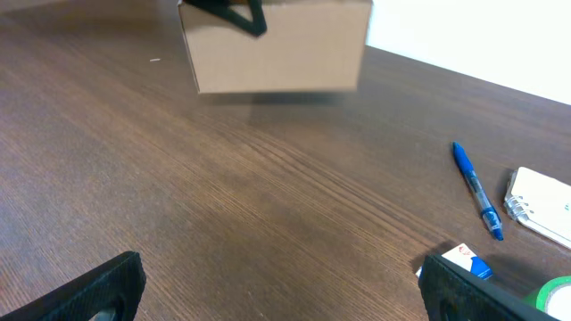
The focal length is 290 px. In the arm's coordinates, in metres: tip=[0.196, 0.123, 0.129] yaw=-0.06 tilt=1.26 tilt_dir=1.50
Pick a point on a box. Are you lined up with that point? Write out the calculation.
Box: pixel (302, 58)
Going straight down, the gripper lands: below the image
Offset right in the image ≈ 0.019 m
Offset up in the image ≈ 0.262 m
Image right, in the arm's axes = (cos(yaw), sin(yaw)) = (cos(-0.06), sin(-0.06)) = (0.998, -0.060)
Image up, in the arm's axes = (-sin(yaw), cos(yaw)) = (0.060, 0.998)
Move = offset right × image right + offset up × image up = 0.019 × (0.998, -0.060) + 0.262 × (0.060, 0.998) = (0.035, 0.260) m
Target = tip + move = (0.196, 0.123) + (0.035, 0.260) = (0.231, 0.383) m
Distance to move = √(0.035² + 0.260²) = 0.262 m
Lined up (within 0.02 m)? 0.262 ≥ 0.02, so no
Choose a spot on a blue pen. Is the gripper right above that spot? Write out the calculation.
Blue pen: pixel (488, 213)
Going straight down, the gripper lands: below the image
Offset right in the image ≈ 0.210 m
Offset up in the image ≈ 0.131 m
Image right, in the arm's axes = (cos(yaw), sin(yaw)) = (cos(-0.06), sin(-0.06)) = (0.998, -0.060)
Image up, in the arm's axes = (-sin(yaw), cos(yaw)) = (0.060, 0.998)
Move = offset right × image right + offset up × image up = 0.210 × (0.998, -0.060) + 0.131 × (0.060, 0.998) = (0.217, 0.118) m
Target = tip + move = (0.196, 0.123) + (0.217, 0.118) = (0.413, 0.241) m
Distance to move = √(0.217² + 0.118²) = 0.247 m
Lined up (within 0.02 m)? 0.247 ≥ 0.02, so no
